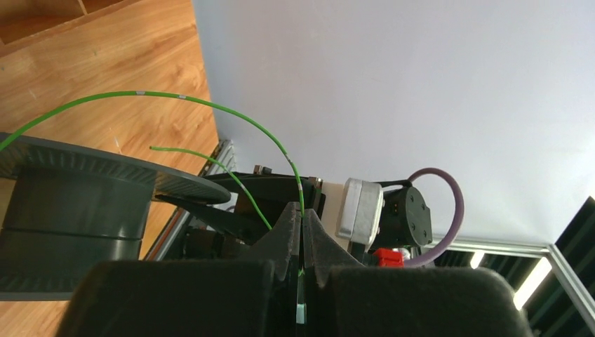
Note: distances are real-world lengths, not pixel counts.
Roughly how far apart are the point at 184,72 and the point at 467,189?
0.737m

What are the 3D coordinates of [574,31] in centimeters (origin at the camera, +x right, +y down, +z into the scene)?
(50.8, -26.2, 56.1)

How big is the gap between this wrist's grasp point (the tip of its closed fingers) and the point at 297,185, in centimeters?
9.5

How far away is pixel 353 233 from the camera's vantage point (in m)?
0.206

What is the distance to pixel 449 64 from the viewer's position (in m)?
0.625

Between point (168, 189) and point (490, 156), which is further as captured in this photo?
point (490, 156)

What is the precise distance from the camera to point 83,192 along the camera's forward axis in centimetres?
14.9

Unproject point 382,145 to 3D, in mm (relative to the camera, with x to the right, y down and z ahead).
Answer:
(200, -65, 758)

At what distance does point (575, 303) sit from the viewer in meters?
0.715

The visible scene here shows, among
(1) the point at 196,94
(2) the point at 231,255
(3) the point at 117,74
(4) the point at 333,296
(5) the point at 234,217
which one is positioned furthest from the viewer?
(1) the point at 196,94

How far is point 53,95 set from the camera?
0.291 meters

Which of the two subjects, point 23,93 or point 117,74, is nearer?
point 23,93

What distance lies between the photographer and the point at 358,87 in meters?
0.679

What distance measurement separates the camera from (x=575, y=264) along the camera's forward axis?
6.601 feet

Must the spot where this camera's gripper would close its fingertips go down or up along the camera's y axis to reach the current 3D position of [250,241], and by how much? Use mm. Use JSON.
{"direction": "down", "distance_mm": 38}

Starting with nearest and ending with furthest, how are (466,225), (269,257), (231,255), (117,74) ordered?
(269,257) < (117,74) < (231,255) < (466,225)

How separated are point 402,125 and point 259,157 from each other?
38.0 cm

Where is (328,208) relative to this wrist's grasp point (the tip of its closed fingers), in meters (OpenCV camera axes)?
(0.021, 0.011, 0.094)

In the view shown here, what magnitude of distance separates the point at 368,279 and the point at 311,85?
0.691 meters

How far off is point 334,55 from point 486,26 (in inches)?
11.67

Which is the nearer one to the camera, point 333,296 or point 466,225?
point 333,296

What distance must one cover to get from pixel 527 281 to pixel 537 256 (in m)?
1.802

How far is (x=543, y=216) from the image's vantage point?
2.694 feet

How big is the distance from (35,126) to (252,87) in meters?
0.480

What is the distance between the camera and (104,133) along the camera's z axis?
1.175ft

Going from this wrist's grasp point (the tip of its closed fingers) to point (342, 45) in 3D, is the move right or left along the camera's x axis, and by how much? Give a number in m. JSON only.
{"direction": "right", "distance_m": 0.084}

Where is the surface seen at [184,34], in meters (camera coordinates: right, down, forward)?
(-0.207, -0.238, 0.524)
